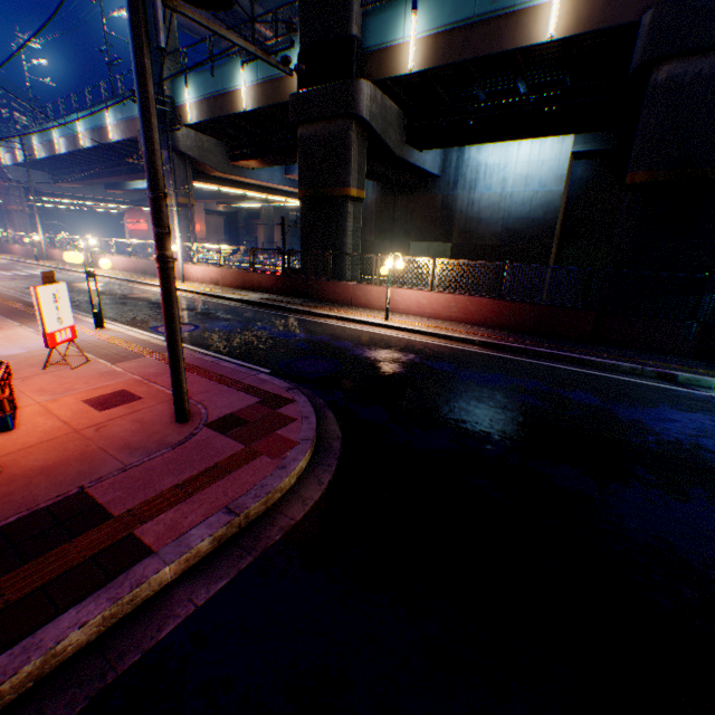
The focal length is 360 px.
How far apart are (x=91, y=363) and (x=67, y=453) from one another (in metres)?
3.89

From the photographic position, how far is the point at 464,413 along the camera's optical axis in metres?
6.56

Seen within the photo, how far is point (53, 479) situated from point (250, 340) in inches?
275

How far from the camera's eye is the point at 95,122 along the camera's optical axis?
28.0m

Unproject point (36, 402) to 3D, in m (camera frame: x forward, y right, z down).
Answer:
(5.82, -5.23, 0.74)

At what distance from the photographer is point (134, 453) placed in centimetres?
460

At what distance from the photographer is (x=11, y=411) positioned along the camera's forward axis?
495 cm

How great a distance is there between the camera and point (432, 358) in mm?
9789

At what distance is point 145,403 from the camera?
5949 mm

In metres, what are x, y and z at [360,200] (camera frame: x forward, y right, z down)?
(17.34, 0.14, -7.61)

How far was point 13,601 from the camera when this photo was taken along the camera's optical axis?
2.70m

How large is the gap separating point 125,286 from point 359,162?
14905 mm

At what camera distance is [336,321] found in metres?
13.8

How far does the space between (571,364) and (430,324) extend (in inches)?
188

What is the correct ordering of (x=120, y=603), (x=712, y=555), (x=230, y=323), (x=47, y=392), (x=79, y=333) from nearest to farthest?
1. (x=120, y=603)
2. (x=712, y=555)
3. (x=47, y=392)
4. (x=79, y=333)
5. (x=230, y=323)

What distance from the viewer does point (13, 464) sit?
4.28m

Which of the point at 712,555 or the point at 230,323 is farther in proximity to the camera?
the point at 230,323

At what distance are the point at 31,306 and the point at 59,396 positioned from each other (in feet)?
33.2

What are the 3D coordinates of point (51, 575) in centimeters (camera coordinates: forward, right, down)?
(290, -248, 177)

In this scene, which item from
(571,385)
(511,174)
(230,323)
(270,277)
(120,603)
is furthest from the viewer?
(511,174)

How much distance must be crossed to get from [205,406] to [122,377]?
2.36 m

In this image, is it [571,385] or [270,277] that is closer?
[571,385]

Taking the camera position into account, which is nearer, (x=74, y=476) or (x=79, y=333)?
(x=74, y=476)
